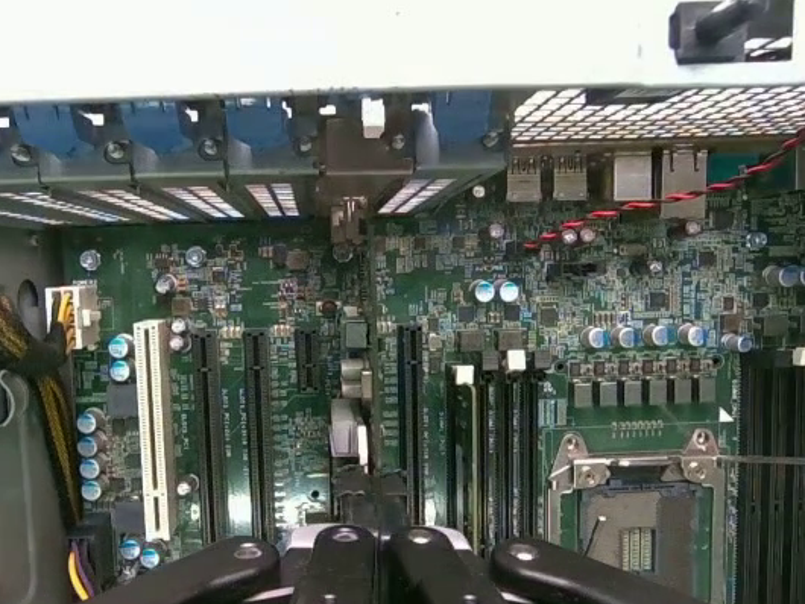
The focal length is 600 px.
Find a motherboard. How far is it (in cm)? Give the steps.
Pixel: (541, 380)
Edges: (75, 387), (741, 387)
Apparent size = 741 - 75 = 666 px
True size ~ 27.6 cm
Depth = focal length * true size / apparent size = 600 * 27.6 / 666 = 24.9 cm
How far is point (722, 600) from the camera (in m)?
0.254
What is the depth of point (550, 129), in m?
0.187
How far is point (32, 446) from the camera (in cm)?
22.0
